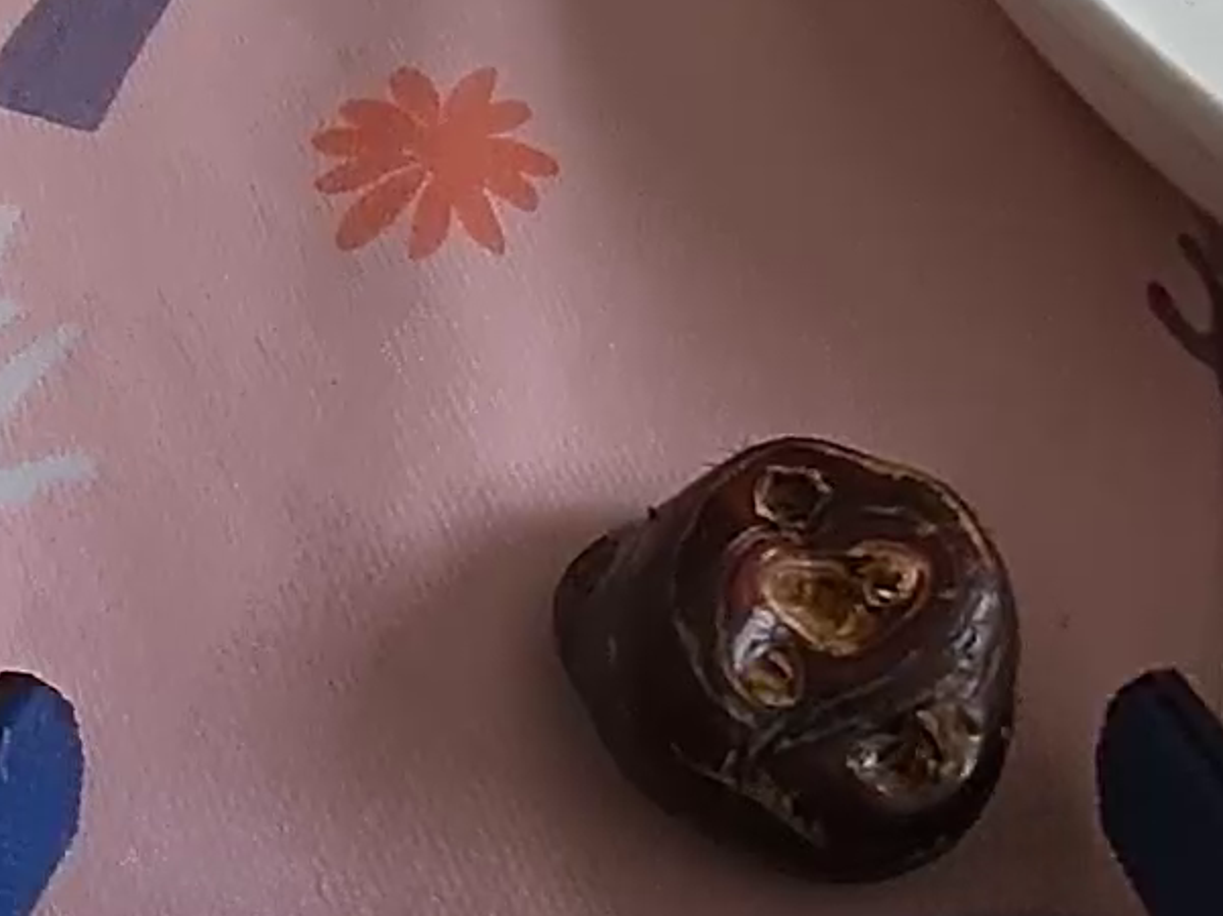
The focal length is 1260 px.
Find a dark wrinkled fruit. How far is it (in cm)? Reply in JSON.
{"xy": [792, 656], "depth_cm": 10.4}
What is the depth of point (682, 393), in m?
0.143
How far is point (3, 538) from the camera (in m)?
0.128
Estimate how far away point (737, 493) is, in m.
0.114
